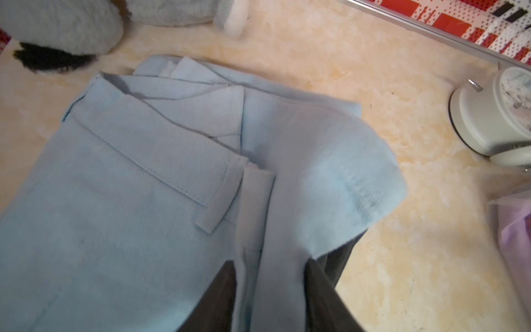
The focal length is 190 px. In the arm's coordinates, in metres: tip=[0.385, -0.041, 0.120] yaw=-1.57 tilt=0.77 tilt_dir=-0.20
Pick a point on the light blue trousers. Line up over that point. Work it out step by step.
Light blue trousers: pixel (129, 200)
Spot straight below the gripper: (249, 245)
Error right in the picture ≈ -0.103 m
Error up in the picture ≈ 0.038 m
Picture right, in the arm's axes = (cos(yaw), sin(yaw)) = (cos(-1.57), sin(-1.57)) = (0.001, -1.000)
Picture up, in the arm's axes = (-sin(yaw), cos(yaw)) = (1.000, 0.001)
Move = error right × picture right + error up × picture up = -0.103 × (0.001, -1.000) + 0.038 × (1.000, 0.001) = (0.038, 0.103) m
New position = tip + move = (0.385, -0.041) + (0.038, 0.103) = (0.423, 0.062) m
Length of the move = √(0.038² + 0.103²) = 0.110 m
Lined up before moving (within 0.02 m)? 0.110 ≥ 0.02, so no
